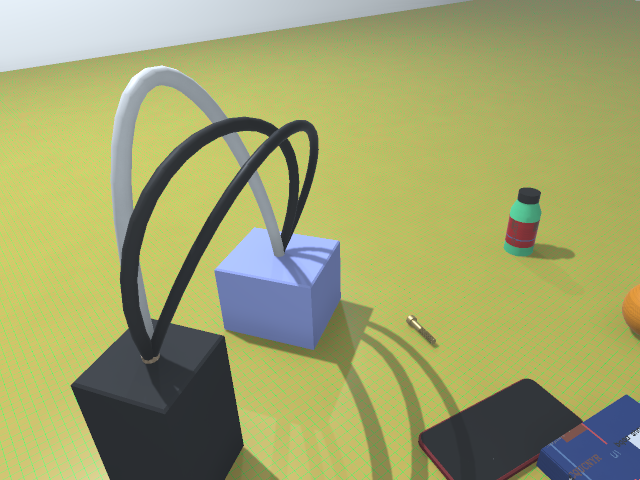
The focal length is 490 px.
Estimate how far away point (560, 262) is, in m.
0.732
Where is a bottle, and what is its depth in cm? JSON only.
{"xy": [523, 223], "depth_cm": 72.1}
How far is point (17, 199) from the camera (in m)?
0.982
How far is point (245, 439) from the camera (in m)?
0.489
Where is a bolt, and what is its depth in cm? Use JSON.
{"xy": [420, 329], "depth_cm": 60.4}
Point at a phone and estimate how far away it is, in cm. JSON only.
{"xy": [498, 433], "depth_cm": 47.5}
